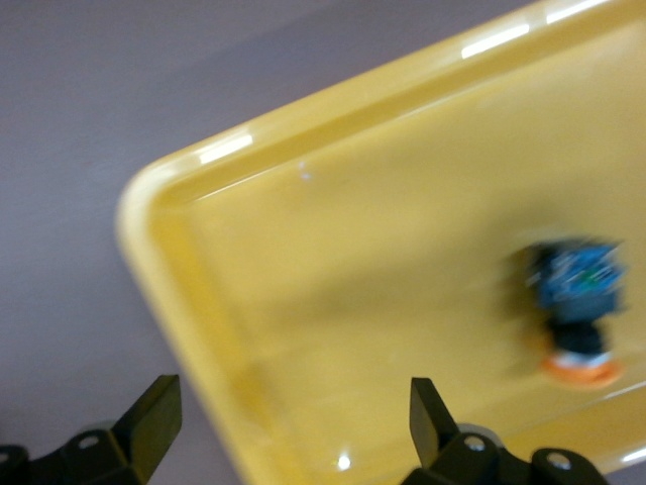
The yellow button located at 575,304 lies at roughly 213 mm from the camera.
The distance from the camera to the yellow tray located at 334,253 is 232 mm.
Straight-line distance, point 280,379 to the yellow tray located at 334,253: 89 mm.
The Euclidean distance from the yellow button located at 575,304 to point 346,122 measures 160 mm.
